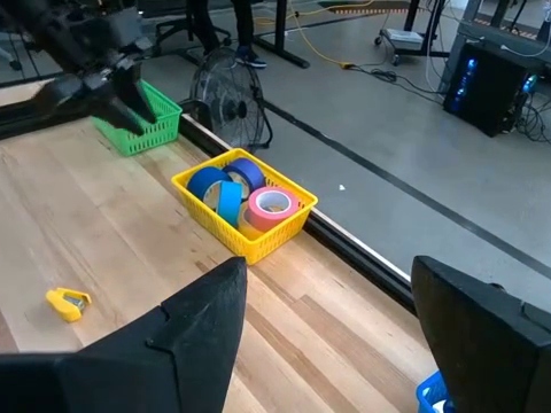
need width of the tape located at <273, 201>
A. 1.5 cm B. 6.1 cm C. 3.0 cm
B.
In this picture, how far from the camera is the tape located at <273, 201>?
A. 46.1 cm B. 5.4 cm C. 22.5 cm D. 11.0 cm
A.
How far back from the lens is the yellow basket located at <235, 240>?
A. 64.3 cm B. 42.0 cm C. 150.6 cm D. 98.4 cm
B.
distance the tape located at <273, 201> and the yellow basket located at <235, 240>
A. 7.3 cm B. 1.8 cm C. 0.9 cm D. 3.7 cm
A.
